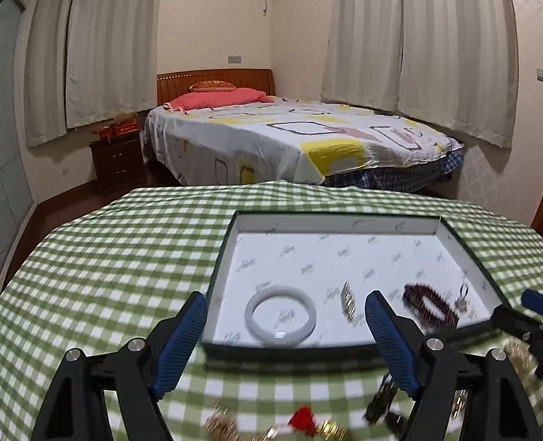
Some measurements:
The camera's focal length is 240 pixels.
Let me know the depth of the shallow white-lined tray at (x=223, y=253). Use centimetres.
about 27.8cm
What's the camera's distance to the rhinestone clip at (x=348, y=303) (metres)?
about 0.235m
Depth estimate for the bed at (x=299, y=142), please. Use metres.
about 0.572m
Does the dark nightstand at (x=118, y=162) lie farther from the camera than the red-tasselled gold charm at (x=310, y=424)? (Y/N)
Y
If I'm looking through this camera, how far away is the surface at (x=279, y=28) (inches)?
about 88.2in
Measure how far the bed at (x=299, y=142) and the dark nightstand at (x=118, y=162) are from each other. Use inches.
about 71.0in
